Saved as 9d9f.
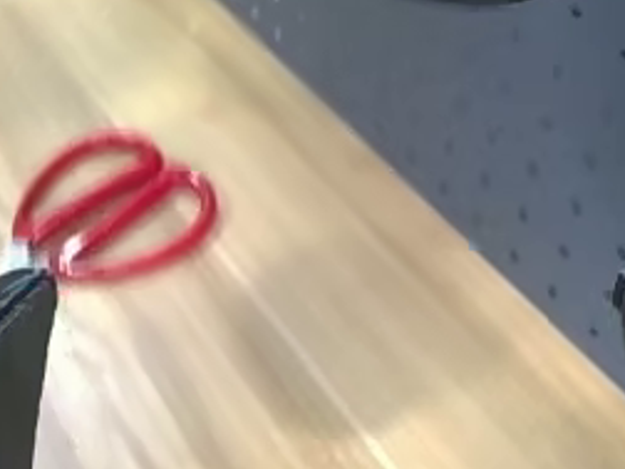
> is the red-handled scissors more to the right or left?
left
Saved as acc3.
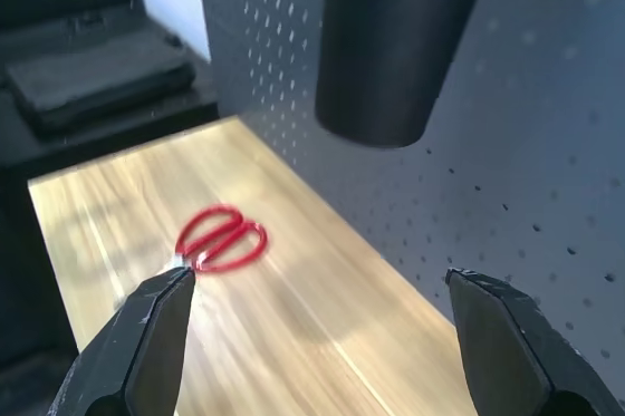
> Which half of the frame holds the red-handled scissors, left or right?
left
